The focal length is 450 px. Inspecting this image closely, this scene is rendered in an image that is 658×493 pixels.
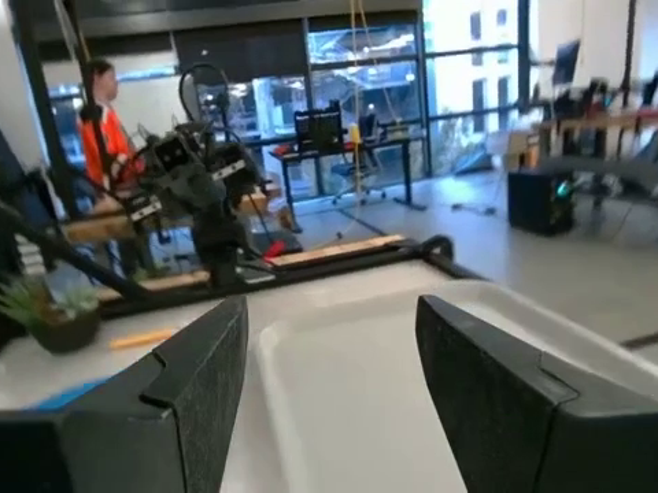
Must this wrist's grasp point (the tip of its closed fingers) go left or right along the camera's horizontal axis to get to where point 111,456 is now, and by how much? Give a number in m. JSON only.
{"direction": "left", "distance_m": 0.024}

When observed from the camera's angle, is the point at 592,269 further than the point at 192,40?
No

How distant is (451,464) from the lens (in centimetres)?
36.1

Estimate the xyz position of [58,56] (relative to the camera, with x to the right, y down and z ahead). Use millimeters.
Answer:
(-2214, -1553, 3477)

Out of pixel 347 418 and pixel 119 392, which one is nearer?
pixel 119 392

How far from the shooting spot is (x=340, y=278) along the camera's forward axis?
782mm

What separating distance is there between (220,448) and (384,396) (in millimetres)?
398

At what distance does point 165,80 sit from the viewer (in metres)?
3.84

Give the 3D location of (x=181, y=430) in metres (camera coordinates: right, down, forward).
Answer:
(-0.020, 0.025, 0.059)

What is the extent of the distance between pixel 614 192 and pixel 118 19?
431.8 cm

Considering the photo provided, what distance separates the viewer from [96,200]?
6.797 feet

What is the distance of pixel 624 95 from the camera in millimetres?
3408

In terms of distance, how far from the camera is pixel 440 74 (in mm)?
4621

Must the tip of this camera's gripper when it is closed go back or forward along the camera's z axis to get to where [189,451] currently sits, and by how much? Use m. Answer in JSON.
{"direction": "back", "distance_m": 0.047}

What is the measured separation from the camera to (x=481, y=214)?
3888 mm

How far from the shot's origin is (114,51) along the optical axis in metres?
3.93

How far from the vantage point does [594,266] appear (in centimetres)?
261.8

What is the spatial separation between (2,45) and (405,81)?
3.55 metres

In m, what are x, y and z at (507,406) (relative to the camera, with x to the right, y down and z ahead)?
(0.028, 0.025, 0.072)

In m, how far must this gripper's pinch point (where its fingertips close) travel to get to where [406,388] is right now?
0.39

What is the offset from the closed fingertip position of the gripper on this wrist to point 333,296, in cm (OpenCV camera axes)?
(0.3, 6.1, 60.4)

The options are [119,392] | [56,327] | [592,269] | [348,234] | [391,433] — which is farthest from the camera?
[348,234]

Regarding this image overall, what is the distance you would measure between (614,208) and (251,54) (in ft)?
11.06

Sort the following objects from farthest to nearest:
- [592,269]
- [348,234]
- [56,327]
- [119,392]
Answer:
[348,234]
[592,269]
[56,327]
[119,392]

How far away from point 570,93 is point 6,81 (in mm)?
4312

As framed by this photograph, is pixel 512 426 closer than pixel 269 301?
Yes

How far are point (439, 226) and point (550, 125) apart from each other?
1.11 meters
